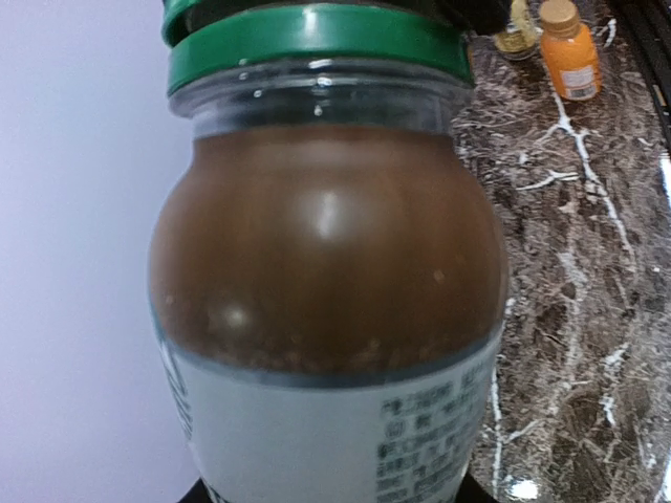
What distance separates the surface at 529,309 from the camera? I need it in centimetres. A rough figure will do. Number only.
31
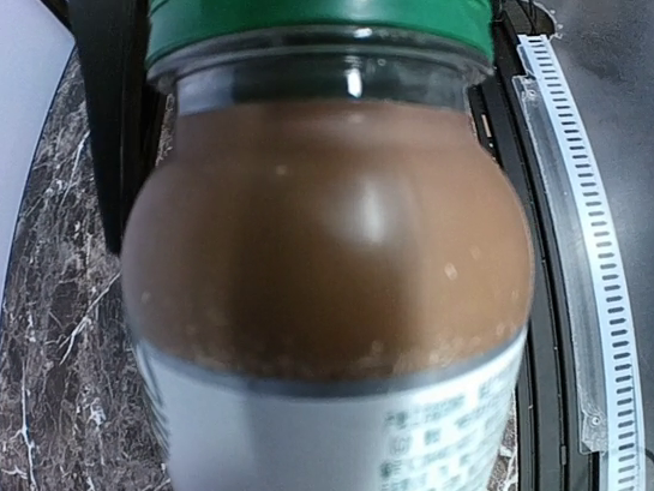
What distance separates the surface at 55,246 from the camera? I need it in centimetres. A rough figure will do. Number only.
51
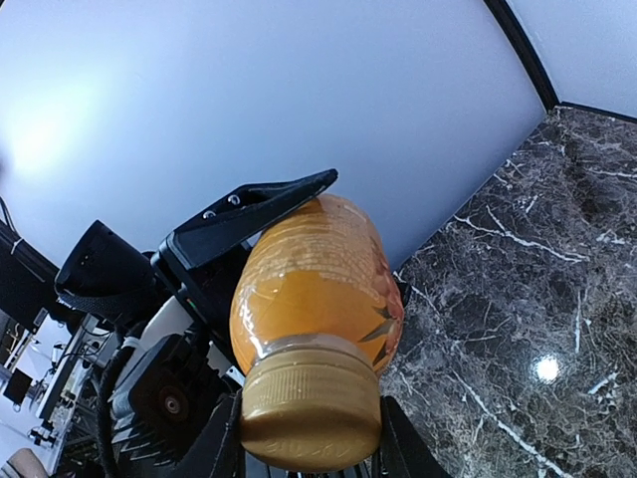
What distance separates the surface at 191,299 from the camera? I need it in centimetres. A rough figure will do. Number only.
17
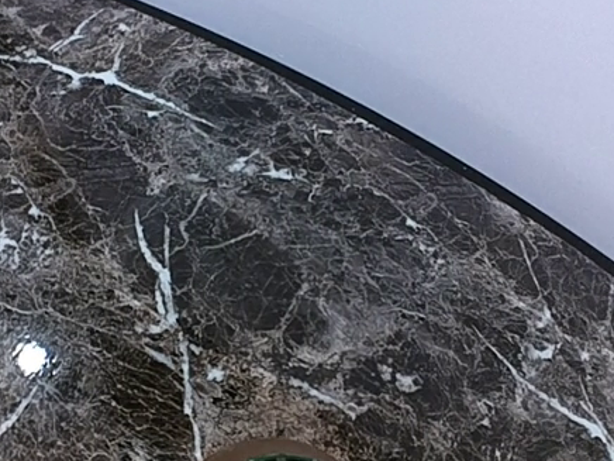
What distance separates the surface at 3,348 from the camera? I need it in centimetres. A rough figure will do. Number only.
23
